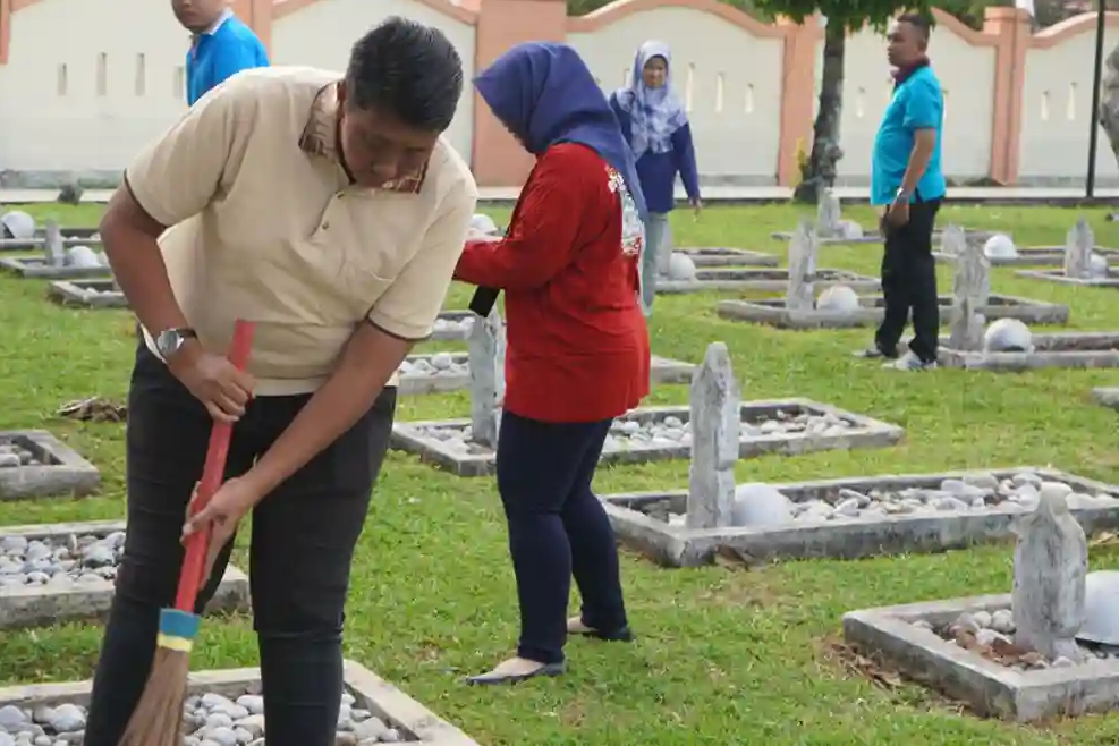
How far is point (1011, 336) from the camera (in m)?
10.992
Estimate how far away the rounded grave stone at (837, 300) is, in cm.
1280.5
